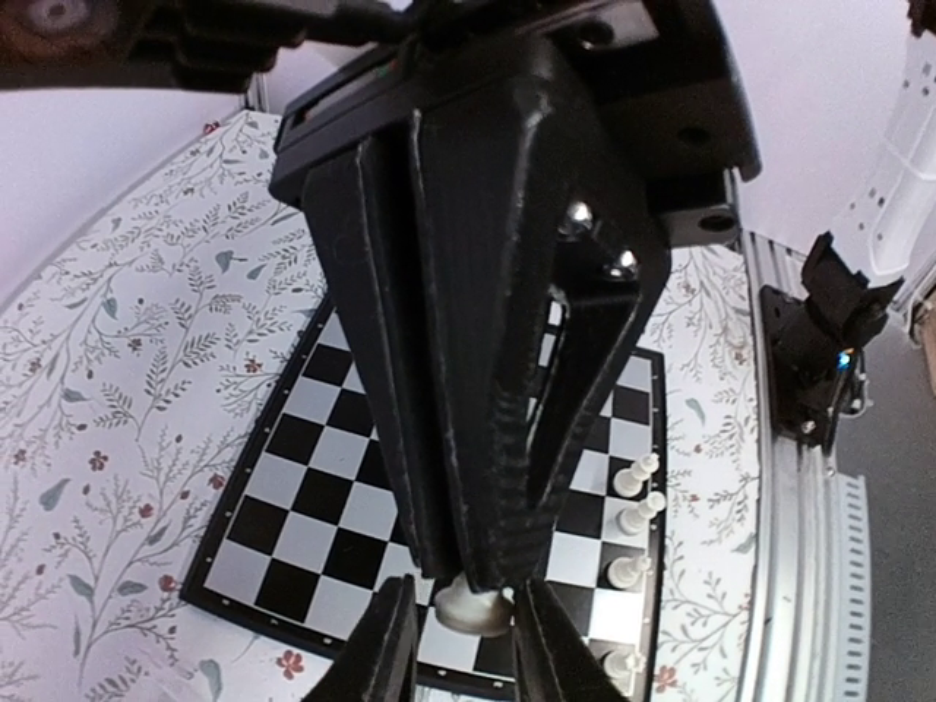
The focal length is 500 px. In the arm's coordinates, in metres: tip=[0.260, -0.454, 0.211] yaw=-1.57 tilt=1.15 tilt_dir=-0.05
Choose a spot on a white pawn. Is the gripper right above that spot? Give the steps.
White pawn: at (635, 518)
Where the gripper would land: (465, 596)
Error right in the image: about 0.131 m
Error up in the image: about 0.084 m
Image right, in the arm's axes = (cos(yaw), sin(yaw)) = (cos(-1.57), sin(-1.57)) = (0.001, -1.000)
Image up, in the arm's axes = (-sin(yaw), cos(yaw)) = (1.000, 0.001)
Move = error right * image right + error up * image up = 0.131 * (0.001, -1.000) + 0.084 * (1.000, 0.001) = (0.084, -0.131) m
Target = tip + move = (0.260, -0.454) + (0.084, -0.131) = (0.344, -0.585) m
Length of the move = sqrt(0.084^2 + (-0.131)^2) = 0.156 m
Lined up (within 0.02 m)? 0.156 >= 0.02, so no
